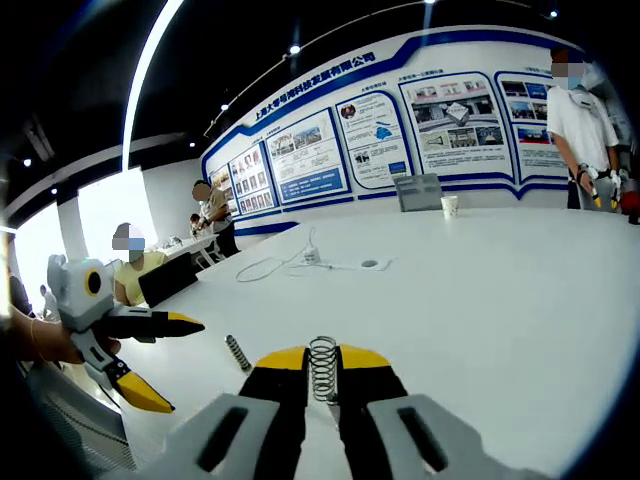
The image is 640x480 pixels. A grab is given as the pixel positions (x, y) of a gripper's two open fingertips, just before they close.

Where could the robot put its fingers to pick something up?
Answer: [[230, 366], [246, 342]]

